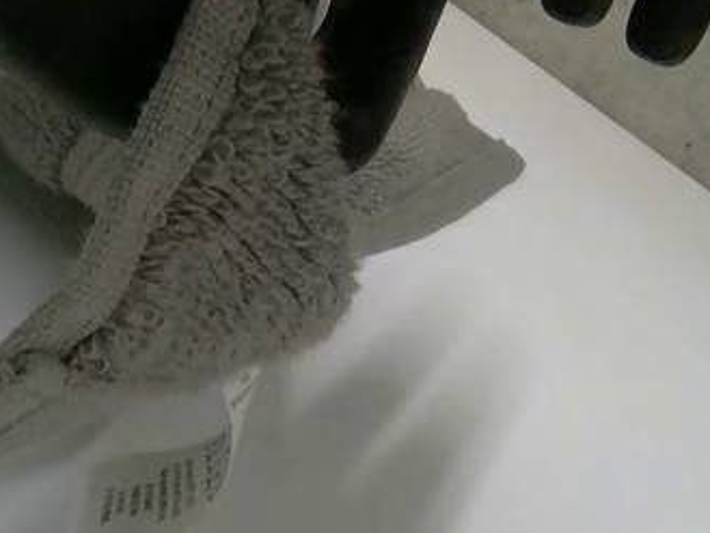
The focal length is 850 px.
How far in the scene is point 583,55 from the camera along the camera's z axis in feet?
2.12

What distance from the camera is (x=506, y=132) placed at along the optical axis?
21.43 inches

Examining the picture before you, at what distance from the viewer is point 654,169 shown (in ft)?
2.00

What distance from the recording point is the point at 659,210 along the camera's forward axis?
566mm

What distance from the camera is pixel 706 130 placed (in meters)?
0.63

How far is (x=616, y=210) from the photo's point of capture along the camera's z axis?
538 mm
